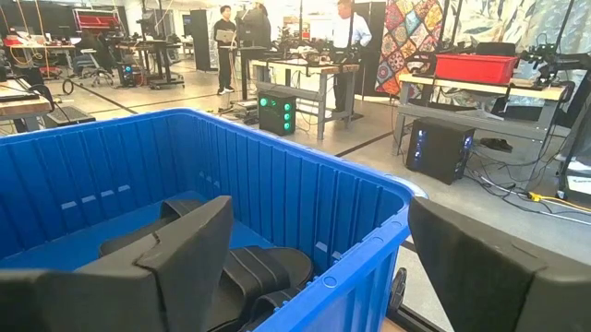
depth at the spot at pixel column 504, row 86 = 91.3 in
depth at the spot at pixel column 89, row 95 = 200.8 in
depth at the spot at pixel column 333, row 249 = 16.3 in
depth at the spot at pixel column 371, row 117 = 178.4 in
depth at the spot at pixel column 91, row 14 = 210.3 in
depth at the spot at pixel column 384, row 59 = 215.8 in
